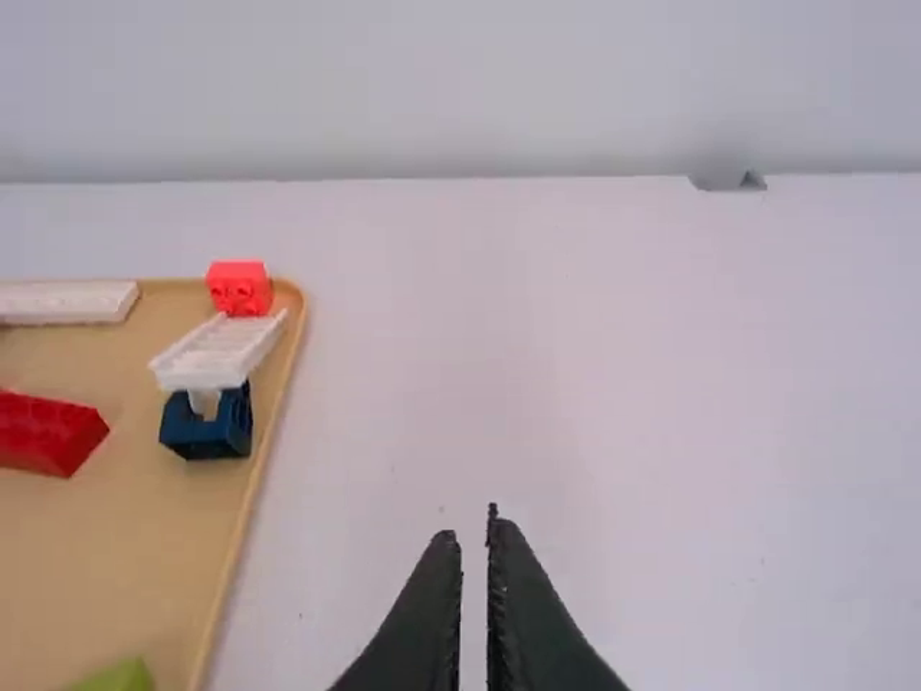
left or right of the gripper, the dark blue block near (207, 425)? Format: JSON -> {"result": "left"}
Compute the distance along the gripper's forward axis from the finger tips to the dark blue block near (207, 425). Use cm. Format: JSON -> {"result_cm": 15.1}
